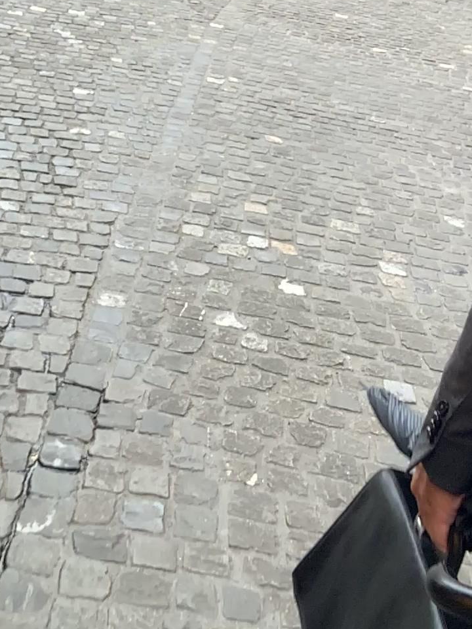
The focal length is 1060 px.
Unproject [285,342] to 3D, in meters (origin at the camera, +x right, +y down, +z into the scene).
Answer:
(0.13, 0.08, 3.00)

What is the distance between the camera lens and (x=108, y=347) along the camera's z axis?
2778mm

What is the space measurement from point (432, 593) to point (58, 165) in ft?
10.2

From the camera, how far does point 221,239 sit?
359 cm

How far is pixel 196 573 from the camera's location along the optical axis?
2078mm

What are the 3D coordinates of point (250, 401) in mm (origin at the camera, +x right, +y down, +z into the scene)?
(34, 213, 2677)

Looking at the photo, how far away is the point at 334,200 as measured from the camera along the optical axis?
4153mm

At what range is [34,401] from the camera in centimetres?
249

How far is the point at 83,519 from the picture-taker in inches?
84.8

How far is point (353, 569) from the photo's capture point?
120cm

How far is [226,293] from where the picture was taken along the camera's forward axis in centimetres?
321

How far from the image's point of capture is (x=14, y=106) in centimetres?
447

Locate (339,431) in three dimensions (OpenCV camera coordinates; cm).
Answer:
(24, 28, 263)
